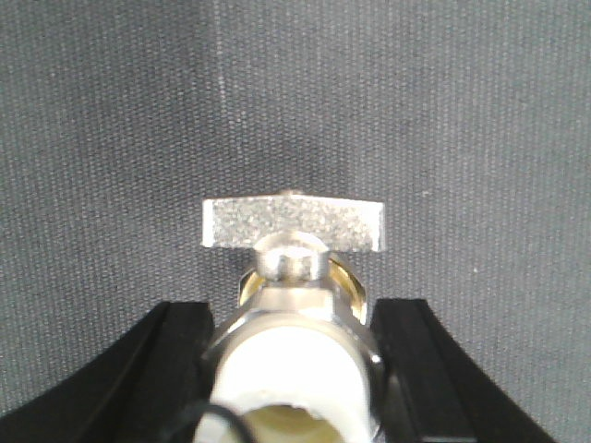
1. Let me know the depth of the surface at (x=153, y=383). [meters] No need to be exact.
Somewhere near 0.08m.
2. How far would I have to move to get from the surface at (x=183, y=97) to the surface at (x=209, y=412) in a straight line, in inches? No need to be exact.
roughly 5in
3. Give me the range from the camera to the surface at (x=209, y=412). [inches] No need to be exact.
About 3in from the camera.
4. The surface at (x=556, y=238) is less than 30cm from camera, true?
Yes
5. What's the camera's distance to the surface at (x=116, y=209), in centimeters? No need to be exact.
The camera is 18cm from the surface at (x=116, y=209).
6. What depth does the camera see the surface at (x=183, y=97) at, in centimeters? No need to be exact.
The depth is 17cm.
